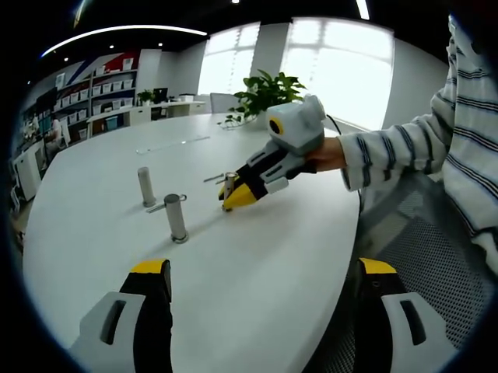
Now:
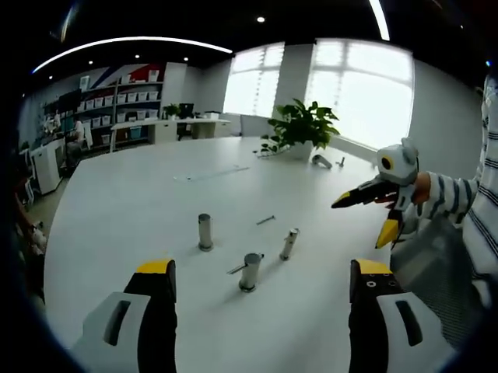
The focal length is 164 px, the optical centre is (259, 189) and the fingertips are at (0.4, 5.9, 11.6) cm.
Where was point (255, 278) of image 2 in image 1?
[181, 224]
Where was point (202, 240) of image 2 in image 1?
[146, 197]
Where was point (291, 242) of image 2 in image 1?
[229, 189]
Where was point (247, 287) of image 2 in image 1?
[177, 237]
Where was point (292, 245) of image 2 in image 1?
[230, 191]
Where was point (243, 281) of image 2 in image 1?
[172, 230]
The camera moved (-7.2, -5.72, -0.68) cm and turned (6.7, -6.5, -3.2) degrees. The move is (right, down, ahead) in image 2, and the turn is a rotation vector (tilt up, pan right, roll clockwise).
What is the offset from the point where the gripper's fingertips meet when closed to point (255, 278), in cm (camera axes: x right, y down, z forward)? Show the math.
Same point in image 1: (181, 224)
Lens distortion: too large to triangulate
Depth by eye: about 19.7 cm
Right of the camera: about -0.6 cm
Down from the camera: about 11.9 cm
Offset = (right, down, depth) - fingertips = (-0.6, 11.9, 19.7) - (0.4, 5.9, 11.6) = (-1.0, 6.0, 8.1) cm
Is that point where the fingertips would close? no
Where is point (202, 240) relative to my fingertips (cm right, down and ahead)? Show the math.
Same point in image 1: (146, 197)
Lens distortion: too large to triangulate
Depth by eye: about 25.0 cm
Right of the camera: about -9.4 cm
Down from the camera: about 8.3 cm
Offset = (right, down, depth) - fingertips = (-9.4, 8.3, 25.0) - (0.4, 5.9, 11.6) = (-9.8, 2.4, 13.4) cm
Is that point where the fingertips would close? no
